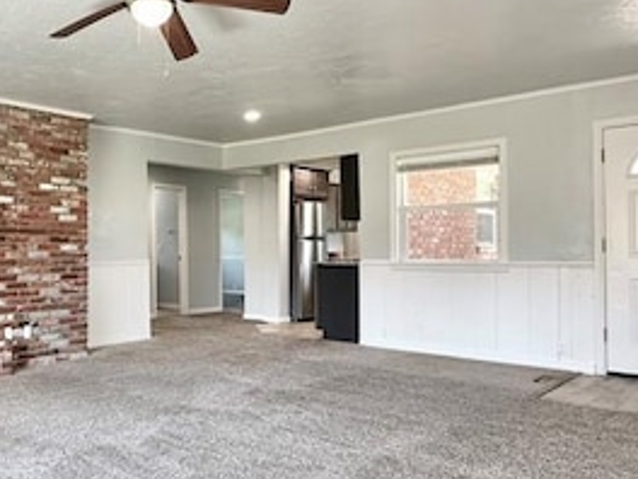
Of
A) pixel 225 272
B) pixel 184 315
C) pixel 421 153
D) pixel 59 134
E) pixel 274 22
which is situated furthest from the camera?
pixel 225 272

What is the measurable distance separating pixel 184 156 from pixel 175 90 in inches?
99.8

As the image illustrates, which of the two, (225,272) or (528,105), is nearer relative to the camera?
(528,105)

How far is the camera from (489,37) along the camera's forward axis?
4331 millimetres

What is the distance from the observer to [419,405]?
4374 mm

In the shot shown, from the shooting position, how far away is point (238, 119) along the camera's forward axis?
6.49 meters

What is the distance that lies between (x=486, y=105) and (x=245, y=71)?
2698 millimetres

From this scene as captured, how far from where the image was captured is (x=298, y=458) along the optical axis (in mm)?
3117

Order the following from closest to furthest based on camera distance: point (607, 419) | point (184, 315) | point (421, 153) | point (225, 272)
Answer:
point (607, 419) → point (421, 153) → point (184, 315) → point (225, 272)

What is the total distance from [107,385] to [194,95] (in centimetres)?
268

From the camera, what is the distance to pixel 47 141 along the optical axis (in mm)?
5378

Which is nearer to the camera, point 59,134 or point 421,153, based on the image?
point 59,134

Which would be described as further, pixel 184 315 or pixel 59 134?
pixel 184 315

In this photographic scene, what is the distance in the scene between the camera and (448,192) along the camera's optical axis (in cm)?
666

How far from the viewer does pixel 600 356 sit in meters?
5.83

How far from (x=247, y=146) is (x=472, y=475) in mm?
5673

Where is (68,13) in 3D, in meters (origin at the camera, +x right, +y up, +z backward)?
(-1.48, 1.33, -3.18)

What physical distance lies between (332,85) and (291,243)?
3.55m

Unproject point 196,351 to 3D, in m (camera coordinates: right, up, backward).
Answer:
(-1.35, -1.18, -6.02)

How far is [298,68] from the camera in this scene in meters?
4.68

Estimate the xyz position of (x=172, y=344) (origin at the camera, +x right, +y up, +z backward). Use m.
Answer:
(-1.72, -1.19, -6.42)

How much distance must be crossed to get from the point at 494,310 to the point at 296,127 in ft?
9.60

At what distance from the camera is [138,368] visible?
5110mm
